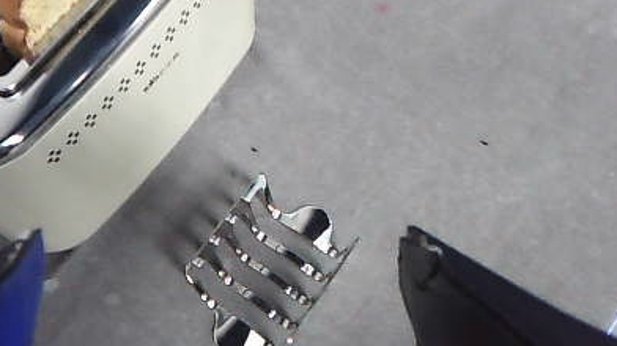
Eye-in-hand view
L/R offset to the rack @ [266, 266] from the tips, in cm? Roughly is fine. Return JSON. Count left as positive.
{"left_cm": -3}

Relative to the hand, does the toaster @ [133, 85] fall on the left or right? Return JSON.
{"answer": "left"}

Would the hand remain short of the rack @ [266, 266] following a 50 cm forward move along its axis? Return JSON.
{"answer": false}

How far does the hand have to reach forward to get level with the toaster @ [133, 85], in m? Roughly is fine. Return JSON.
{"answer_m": 0.26}

